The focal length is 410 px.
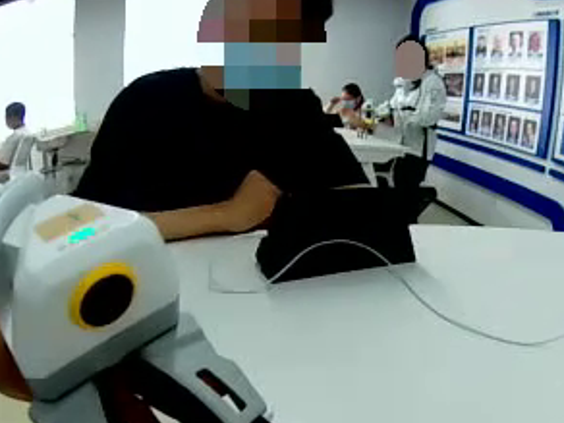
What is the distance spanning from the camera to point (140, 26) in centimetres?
394.4

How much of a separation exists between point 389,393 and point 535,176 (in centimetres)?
292.2

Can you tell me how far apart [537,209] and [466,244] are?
8.017ft

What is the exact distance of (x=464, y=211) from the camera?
358.5 cm

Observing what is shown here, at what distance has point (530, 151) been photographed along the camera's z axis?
2.65m

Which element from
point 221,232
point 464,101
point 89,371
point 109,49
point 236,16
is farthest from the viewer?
point 109,49

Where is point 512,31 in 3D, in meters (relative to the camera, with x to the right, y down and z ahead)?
(1.769, -1.595, 2.708)

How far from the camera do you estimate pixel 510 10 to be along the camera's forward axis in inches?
105.77

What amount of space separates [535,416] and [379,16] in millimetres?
4955

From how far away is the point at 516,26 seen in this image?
2.64 metres

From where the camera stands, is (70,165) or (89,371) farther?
(70,165)

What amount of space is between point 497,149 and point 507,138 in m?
0.17

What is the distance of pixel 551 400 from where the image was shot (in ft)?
0.92

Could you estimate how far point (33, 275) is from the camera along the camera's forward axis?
11.7cm

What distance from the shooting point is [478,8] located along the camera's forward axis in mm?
3135

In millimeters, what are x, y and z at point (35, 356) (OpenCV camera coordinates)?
(-89, 45, 120)

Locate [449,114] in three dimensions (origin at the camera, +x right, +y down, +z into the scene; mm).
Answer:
(1621, -1049, 3796)

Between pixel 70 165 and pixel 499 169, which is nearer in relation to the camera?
pixel 499 169

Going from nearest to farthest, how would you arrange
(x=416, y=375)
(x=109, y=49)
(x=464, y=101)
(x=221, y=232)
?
1. (x=416, y=375)
2. (x=221, y=232)
3. (x=464, y=101)
4. (x=109, y=49)

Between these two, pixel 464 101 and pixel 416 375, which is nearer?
pixel 416 375

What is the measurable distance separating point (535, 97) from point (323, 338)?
3.00 m

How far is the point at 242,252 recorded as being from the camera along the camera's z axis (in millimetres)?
605

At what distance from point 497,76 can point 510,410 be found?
3.42 meters
